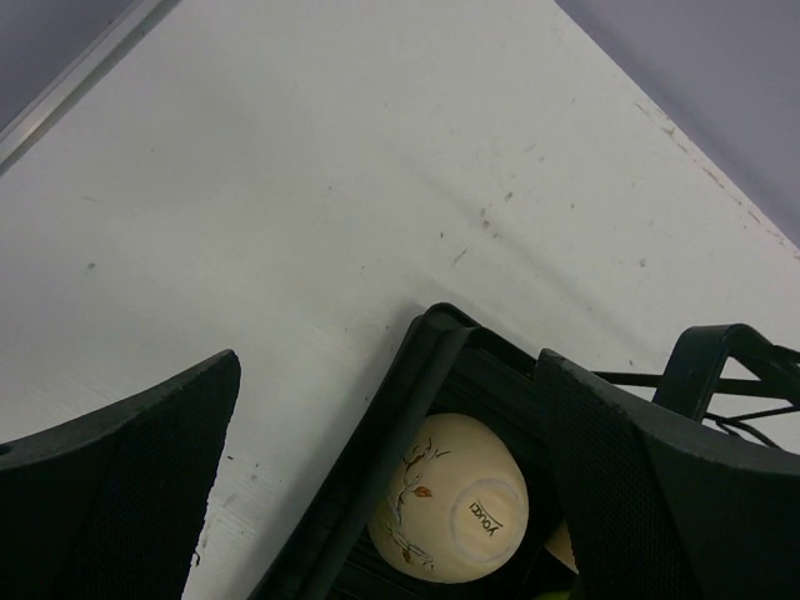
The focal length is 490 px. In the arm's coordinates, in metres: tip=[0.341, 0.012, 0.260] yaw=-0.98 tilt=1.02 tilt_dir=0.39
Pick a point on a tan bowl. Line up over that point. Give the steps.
Tan bowl: at (448, 524)
Going straight down, the gripper lands at: (295, 379)
Gap right in the image ≈ 0.077 m
Gap up in the image ≈ -0.083 m
Image right, in the arm's axes = (cos(yaw), sin(yaw)) = (cos(-0.98), sin(-0.98)) = (0.557, -0.830)
Image up, in the arm's axes = (-sin(yaw), cos(yaw)) = (0.830, 0.557)
Move = gap right × image right + gap up × image up = 0.077 × (0.557, -0.830) + (-0.083) × (0.830, 0.557) = (-0.026, -0.110) m
Goal = tip + move = (0.341, 0.012) + (-0.026, -0.110) = (0.315, -0.098) m
Length of the move = √((-0.026)² + (-0.110)²) = 0.113 m
Lined up to begin with (within 0.02 m)? 0.113 ≥ 0.02, so no
